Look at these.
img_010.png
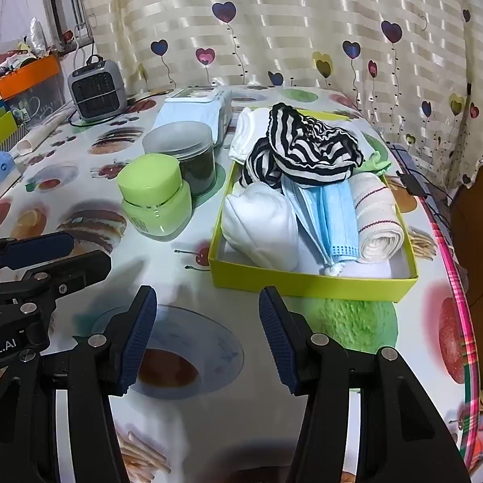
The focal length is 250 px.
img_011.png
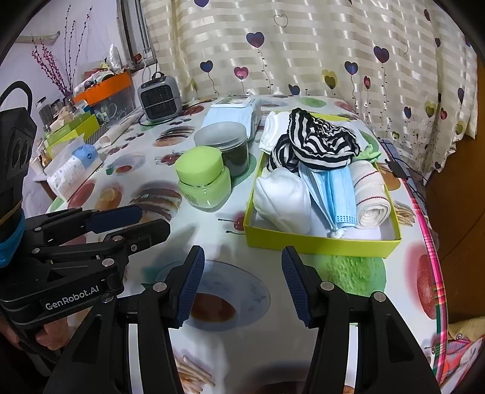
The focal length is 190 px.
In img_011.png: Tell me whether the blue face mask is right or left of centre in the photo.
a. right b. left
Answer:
a
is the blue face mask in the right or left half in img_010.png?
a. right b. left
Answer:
a
